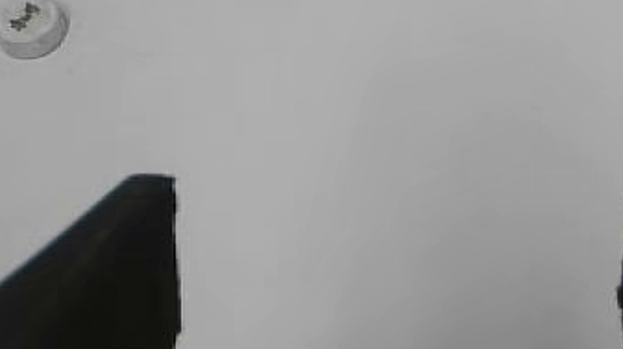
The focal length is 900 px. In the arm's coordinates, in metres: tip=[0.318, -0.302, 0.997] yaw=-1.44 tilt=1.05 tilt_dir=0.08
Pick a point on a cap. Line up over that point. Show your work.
Cap: pixel (34, 24)
Going straight down, the gripper lands: below the picture
Offset right in the picture ≈ -0.145 m
Offset up in the picture ≈ 0.205 m
Picture right, in the arm's axes = (cos(yaw), sin(yaw)) = (cos(-1.44), sin(-1.44)) = (0.130, -0.991)
Picture up, in the arm's axes = (-sin(yaw), cos(yaw)) = (0.991, 0.130)
Move = offset right * picture right + offset up * picture up = -0.145 * (0.130, -0.991) + 0.205 * (0.991, 0.130) = (0.184, 0.170) m
Target = tip + move = (0.318, -0.302) + (0.184, 0.170) = (0.502, -0.132) m
Length of the move = sqrt(0.184^2 + 0.170^2) = 0.251 m
Lined up before the move (within 0.02 m)? 0.251 >= 0.02, so no
